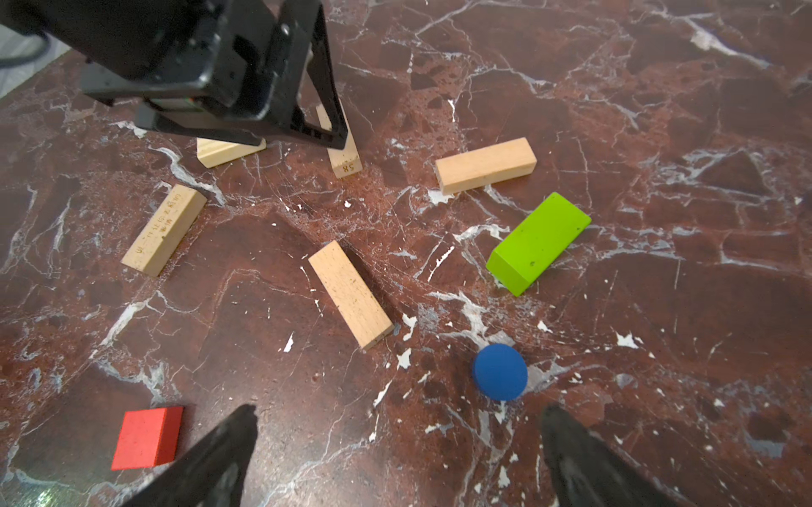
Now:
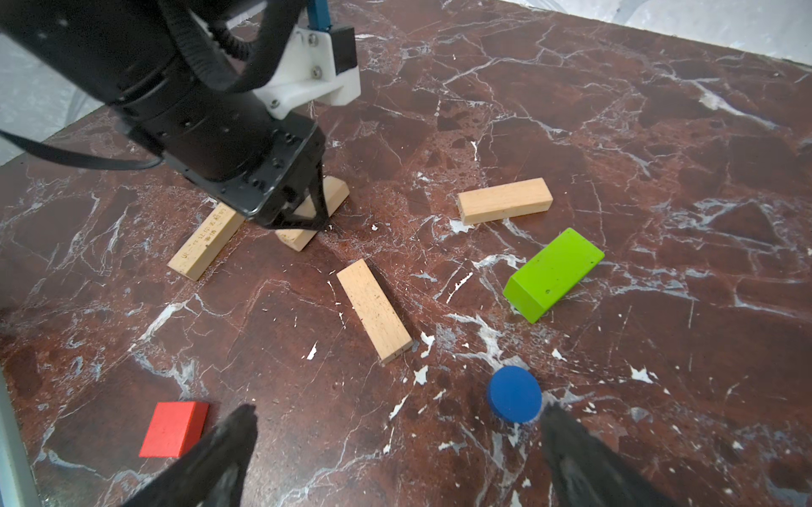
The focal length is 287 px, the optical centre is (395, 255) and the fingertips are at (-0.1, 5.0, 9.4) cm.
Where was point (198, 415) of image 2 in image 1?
[171, 420]
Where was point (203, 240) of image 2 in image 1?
[158, 231]
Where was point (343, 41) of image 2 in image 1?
out of view
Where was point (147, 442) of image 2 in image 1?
[118, 453]
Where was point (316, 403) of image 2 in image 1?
[297, 396]
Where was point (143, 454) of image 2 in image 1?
[115, 466]
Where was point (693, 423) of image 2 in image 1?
[676, 385]
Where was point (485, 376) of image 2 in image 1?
[470, 354]
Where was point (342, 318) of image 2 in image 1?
[319, 305]
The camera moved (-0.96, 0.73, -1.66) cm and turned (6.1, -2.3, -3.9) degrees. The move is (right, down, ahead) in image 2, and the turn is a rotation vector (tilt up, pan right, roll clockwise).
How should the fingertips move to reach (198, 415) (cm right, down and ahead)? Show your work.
Match in image 1: (171, 420)
Lens distortion: small
With the camera's turn undone = (171, 420) rotated by (-6.1, 2.3, 3.9) degrees = (163, 441)
Disparity in x = 163 - 198 = -35 px
Pixels from centre = 163 - 395 = -232 px
Depth = (focal length * move right - pixels from centre * move ahead) / disparity = (287 * (-0.96) - (-232) * (-1.66)) / (-35) = (-275.52 - 385.12) / (-35) = -660.64 / (-35) = 18.9 cm
Right of the camera ~ -13.0 cm
Down from the camera ~ 9.9 cm
From the fingertips = (right, down, depth) - fingertips = (-13.0, 9.9, 18.9) - (-0.1, 5.0, 9.4) = (-12.9, 4.9, 9.5) cm
Between the fingers? no
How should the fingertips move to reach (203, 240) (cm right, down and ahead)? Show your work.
Match in image 1: (158, 231)
Lens distortion: small
With the camera's turn undone = (158, 231) rotated by (-6.1, 2.3, 3.9) degrees = (179, 247)
Disparity in x = 179 - 203 = -24 px
Pixels from centre = 179 - 395 = -216 px
Depth = (focal length * move right - pixels from centre * move ahead) / disparity = (287 * (-0.96) - (-216) * (-1.66)) / (-24) = (-275.52 - 358.56) / (-24) = -634.08 / (-24) = 26.4 cm
Right of the camera = (x - centre x) * depth / focal length = (203 - 395) * 26.4 / 287 = -17.7 cm
Down from the camera = (y - centre y) * depth / focal length = (240 - 255) * 26.4 / 287 = -1.4 cm
From the fingertips = (right, down, depth) - fingertips = (-17.7, -1.4, 26.4) - (-0.1, 5.0, 9.4) = (-17.6, -6.4, 17.0) cm
Between the fingers? no
